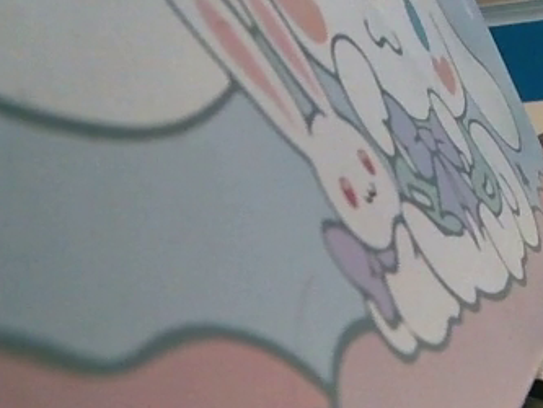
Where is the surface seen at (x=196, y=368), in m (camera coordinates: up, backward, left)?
(-0.012, -0.047, 0.006)

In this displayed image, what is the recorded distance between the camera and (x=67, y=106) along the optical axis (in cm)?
4.9

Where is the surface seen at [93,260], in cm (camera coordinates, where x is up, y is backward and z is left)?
(-0.4, -4.5, 1.3)

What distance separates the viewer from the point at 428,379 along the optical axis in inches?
2.69

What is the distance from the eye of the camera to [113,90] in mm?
53

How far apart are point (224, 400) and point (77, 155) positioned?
0.84 inches

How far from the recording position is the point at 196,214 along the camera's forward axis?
54 millimetres

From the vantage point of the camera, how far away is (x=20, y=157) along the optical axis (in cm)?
4.4

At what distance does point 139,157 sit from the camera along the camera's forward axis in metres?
0.05

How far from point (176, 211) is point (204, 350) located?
1.2 centimetres

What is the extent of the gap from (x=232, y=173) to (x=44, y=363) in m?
0.03

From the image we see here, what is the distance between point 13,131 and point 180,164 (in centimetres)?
1.4

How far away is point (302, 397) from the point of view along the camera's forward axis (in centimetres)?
5.3

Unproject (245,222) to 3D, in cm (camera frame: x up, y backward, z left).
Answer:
(-0.2, -5.8, 0.2)

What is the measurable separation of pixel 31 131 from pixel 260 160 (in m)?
0.02

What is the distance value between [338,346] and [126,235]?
0.02 metres

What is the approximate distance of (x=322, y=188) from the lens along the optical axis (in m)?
0.07

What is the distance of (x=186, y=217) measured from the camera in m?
0.05
